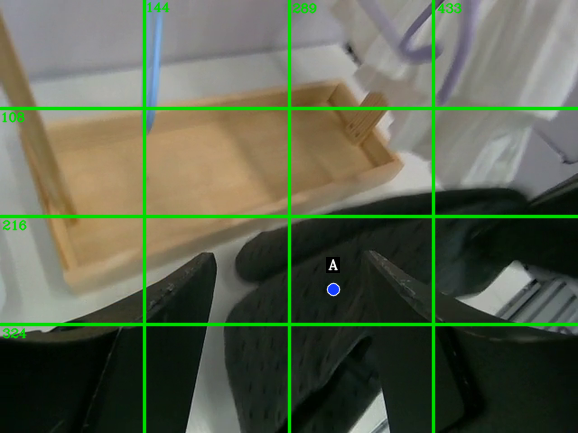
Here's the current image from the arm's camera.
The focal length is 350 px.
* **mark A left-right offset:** 0.034m to the right
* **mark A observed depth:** 0.252m
